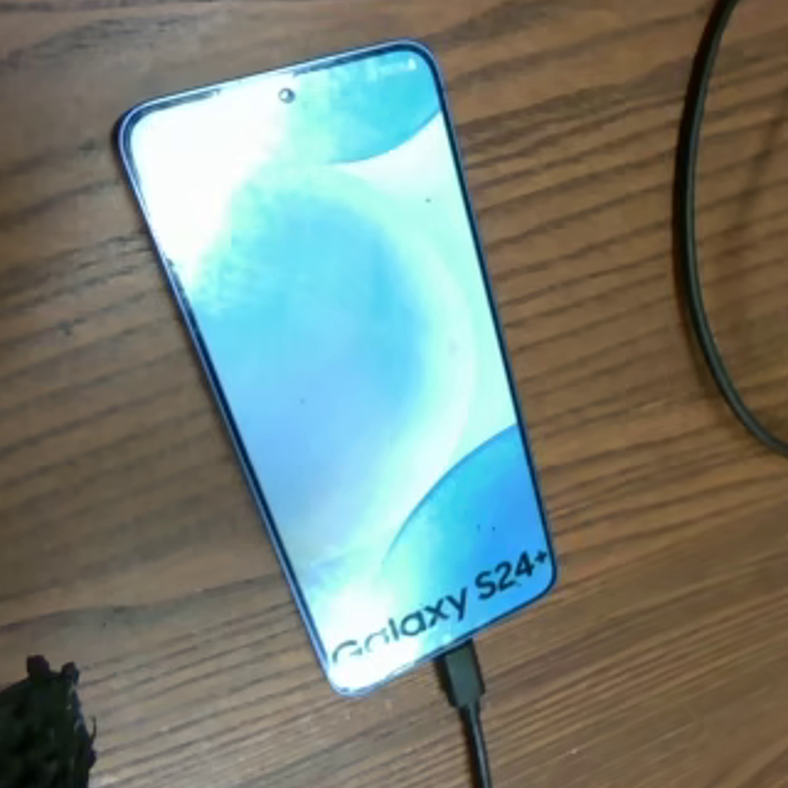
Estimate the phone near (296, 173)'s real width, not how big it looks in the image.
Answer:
Approx. 74 mm.
